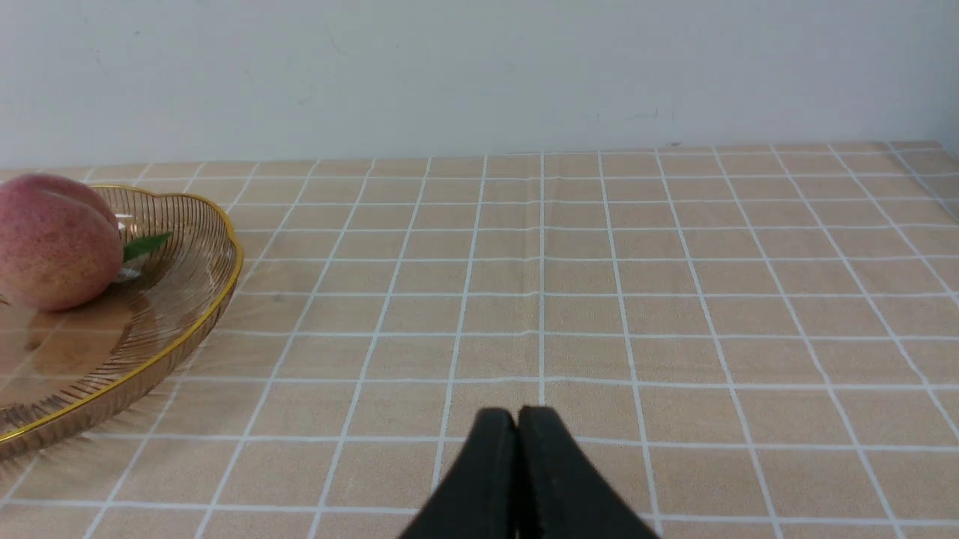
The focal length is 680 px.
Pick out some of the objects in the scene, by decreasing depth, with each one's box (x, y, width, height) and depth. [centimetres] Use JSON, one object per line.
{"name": "green leaf", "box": [124, 232, 48, 31], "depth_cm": 45.5}
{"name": "pink round fruit", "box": [0, 173, 124, 138], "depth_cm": 36.9}

